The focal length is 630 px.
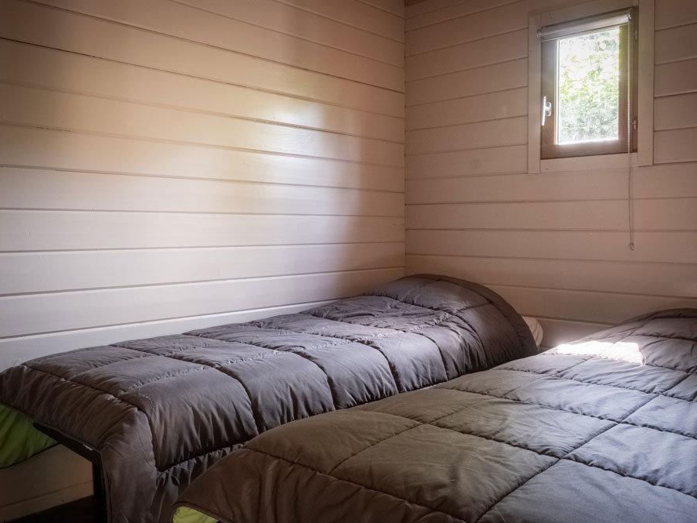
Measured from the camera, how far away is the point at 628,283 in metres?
2.99

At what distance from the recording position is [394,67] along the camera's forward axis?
12.5ft

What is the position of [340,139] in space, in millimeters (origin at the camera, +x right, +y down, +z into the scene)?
(-43, -670, 3455)

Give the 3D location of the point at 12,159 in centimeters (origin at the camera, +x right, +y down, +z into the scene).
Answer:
(-118, -36, 222)

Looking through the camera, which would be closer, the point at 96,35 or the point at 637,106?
the point at 96,35

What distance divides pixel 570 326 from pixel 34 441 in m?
2.45

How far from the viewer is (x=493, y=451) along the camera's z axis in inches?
52.7

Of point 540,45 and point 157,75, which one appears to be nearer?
point 157,75

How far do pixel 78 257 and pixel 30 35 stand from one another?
2.65ft

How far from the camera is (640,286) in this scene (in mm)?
2951

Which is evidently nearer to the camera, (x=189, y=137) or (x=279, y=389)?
(x=279, y=389)

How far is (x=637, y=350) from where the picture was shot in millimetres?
2249

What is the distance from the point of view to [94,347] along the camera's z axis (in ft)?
7.73

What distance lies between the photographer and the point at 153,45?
261 cm

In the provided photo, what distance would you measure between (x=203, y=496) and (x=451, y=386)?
824 mm

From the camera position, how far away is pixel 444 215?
12.1 feet

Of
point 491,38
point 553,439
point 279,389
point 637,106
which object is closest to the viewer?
point 553,439

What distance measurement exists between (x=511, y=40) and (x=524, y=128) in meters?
0.49

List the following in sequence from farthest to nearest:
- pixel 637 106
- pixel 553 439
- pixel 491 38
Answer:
pixel 491 38 > pixel 637 106 > pixel 553 439

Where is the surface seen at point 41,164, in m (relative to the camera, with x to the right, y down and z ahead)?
(-1.11, -0.35, 2.29)

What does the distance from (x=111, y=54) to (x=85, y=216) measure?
0.65 m

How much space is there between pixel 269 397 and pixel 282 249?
130 centimetres

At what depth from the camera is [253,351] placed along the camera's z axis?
2.24 meters
